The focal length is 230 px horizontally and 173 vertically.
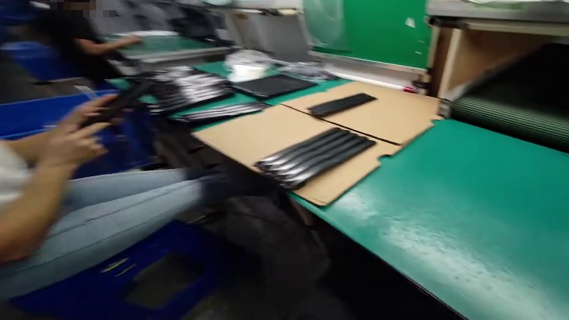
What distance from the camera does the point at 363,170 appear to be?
1.482 feet

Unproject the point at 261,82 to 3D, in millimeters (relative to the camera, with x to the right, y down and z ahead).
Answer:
(-117, -539, 1331)

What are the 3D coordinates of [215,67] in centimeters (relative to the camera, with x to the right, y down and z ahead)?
(-30.1, -57.5, 125.2)

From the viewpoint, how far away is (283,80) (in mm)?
1333

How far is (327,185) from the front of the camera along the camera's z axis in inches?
17.66

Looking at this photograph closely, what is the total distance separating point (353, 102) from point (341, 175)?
425 mm

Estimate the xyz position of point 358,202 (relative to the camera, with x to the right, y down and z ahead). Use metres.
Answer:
(0.122, 0.103, 0.404)

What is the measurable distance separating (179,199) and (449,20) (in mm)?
978

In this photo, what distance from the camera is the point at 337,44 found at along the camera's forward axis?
85.2 centimetres

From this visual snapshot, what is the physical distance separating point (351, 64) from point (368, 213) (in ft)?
2.690

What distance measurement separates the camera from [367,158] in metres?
0.477

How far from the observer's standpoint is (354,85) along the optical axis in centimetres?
85.8

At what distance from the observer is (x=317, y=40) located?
3.057 feet

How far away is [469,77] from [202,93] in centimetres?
97.8

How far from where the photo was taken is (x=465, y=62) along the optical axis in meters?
0.503

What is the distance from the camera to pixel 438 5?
363 millimetres
